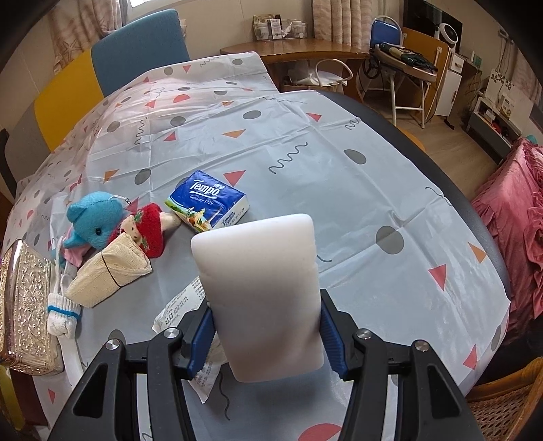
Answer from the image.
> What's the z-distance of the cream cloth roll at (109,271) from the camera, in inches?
roughly 6.5 inches
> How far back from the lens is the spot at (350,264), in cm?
roughly 17.0 centimetres
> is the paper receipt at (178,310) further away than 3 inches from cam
yes
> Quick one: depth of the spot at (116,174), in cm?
roughly 27.2 centimetres
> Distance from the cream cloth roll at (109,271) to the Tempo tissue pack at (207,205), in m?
roughly 0.125 metres
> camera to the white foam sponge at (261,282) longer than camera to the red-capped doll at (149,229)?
no
